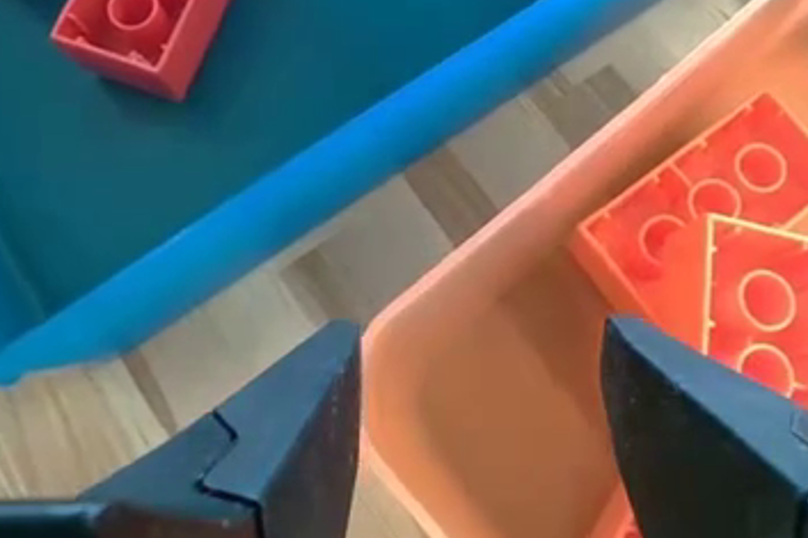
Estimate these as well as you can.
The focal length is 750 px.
To move the orange block @ (754, 172) toward the middle of the image, do I slide it right or left?
left
Is a left pan the correct fix for the orange block @ (754, 172) being off-centre?
no
